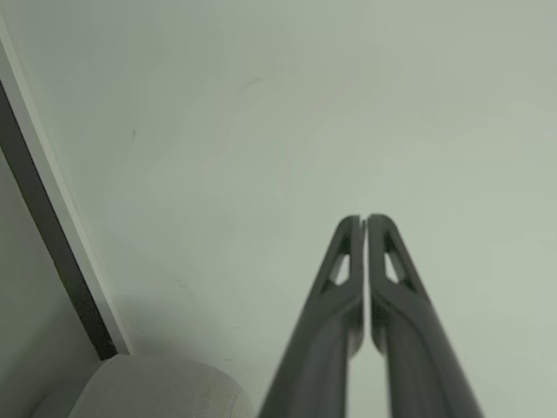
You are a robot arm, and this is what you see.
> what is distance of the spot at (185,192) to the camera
68.5 centimetres.
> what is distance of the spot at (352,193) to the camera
63.9 centimetres.
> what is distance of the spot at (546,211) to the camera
59.9 centimetres.
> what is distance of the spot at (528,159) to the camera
55.9 centimetres.
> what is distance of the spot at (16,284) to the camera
72.5 centimetres.
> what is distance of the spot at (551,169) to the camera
56.0 centimetres.
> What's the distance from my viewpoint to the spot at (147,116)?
62.4 centimetres.
